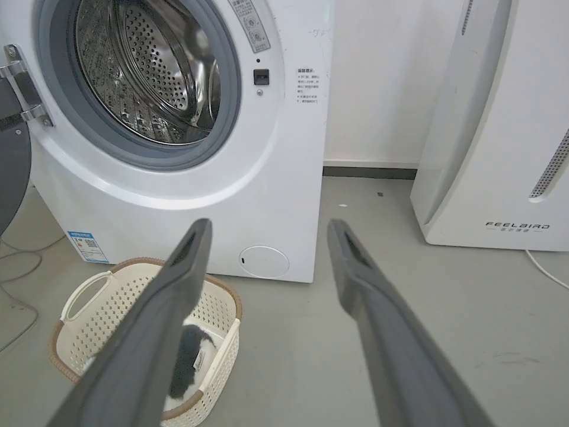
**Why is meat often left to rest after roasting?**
Resting helps the meat keep its juices when it is cut.

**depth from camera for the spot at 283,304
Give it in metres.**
0.680 m

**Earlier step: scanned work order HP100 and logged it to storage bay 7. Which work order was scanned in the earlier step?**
HP100

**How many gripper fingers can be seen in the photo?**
Two gripper fingers can be seen.

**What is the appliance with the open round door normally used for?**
Washing clothes

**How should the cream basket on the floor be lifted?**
By its handles, keeping it level

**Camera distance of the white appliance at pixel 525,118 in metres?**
0.546 m

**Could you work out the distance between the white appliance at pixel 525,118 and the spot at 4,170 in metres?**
0.928 m

